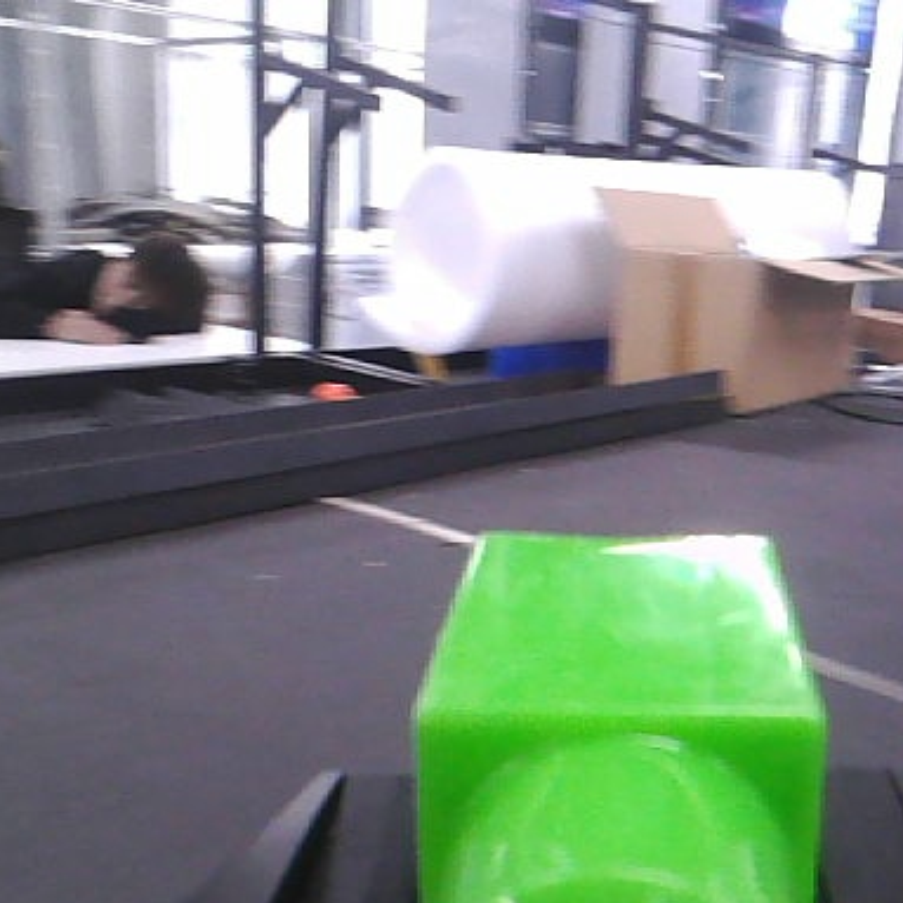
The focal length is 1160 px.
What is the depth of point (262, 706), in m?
0.801
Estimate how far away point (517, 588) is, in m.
0.114
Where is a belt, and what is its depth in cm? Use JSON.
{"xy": [152, 682], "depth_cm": 82.5}
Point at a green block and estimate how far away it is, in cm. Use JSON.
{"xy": [616, 708], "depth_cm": 9.4}
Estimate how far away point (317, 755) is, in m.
0.750
